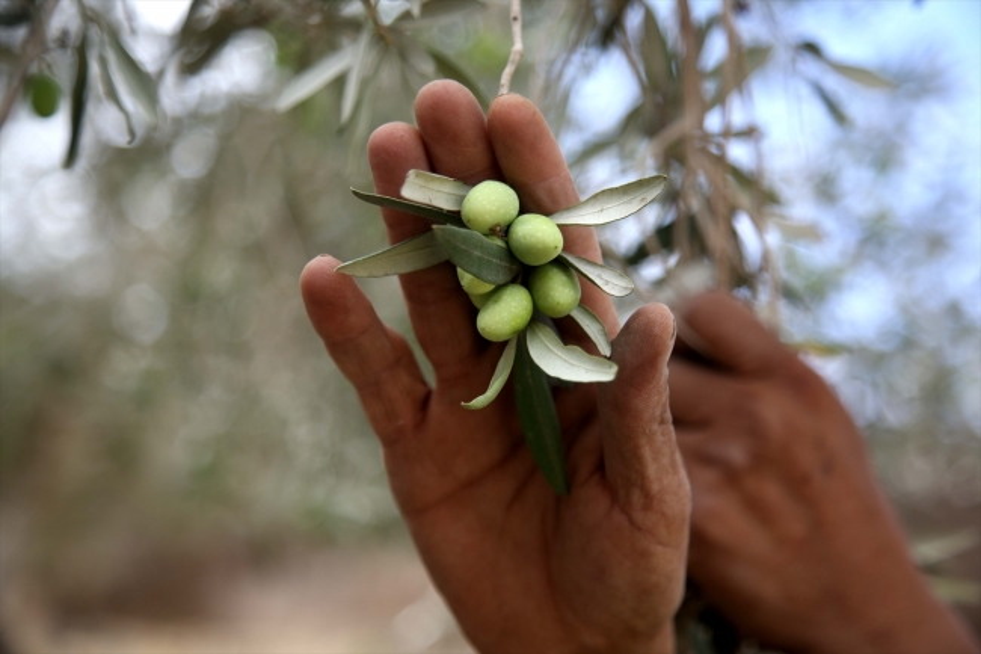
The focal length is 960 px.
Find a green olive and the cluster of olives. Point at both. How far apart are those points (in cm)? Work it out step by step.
Green olive: at (504, 313), depth ≈ 27.2 cm
Cluster of olives: at (528, 251), depth ≈ 27.3 cm
Offset in the image plane ≈ 1.9 cm
Depth offset = 27.3 − 27.2 = 0.1 cm
Total distance = √(offset in the image plane² + depth offset²) = √(1.9² + 0.1²) = 1.9 cm
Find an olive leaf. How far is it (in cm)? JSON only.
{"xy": [539, 419], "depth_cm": 31.6}
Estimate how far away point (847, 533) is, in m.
0.411
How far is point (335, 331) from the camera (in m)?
0.318
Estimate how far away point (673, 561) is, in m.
0.334
